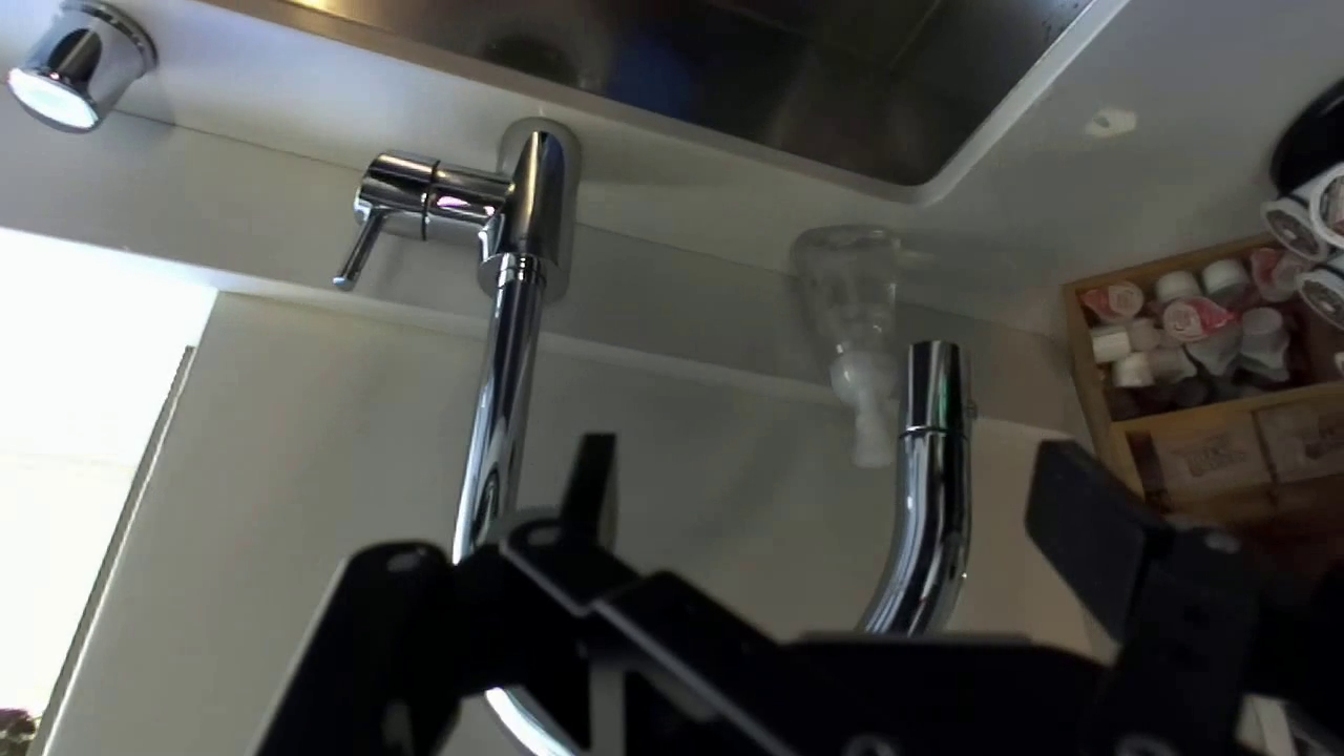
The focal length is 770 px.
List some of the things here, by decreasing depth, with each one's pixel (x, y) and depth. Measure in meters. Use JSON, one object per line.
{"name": "white coffee pod", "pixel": [1167, 364], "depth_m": 0.636}
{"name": "white coffee pod", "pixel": [1134, 371], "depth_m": 0.635}
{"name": "white coffee pod", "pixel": [1110, 343], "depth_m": 0.631}
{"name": "stainless steel sink", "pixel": [888, 91], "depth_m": 0.630}
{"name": "white coffee pod", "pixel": [1143, 333], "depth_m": 0.626}
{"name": "white coffee pod", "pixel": [1218, 352], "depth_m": 0.620}
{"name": "white coffee pod", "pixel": [1176, 285], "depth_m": 0.614}
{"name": "white coffee pod", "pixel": [1264, 338], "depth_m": 0.604}
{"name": "white coffee pod", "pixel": [1225, 281], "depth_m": 0.601}
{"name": "clear soap bottle", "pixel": [847, 275], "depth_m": 0.567}
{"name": "wooden box", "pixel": [1267, 467], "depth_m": 0.545}
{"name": "chrome faucet", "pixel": [521, 213], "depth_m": 0.449}
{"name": "chrome knob", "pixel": [402, 194], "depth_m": 0.437}
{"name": "chrome faucet", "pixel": [920, 585], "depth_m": 0.279}

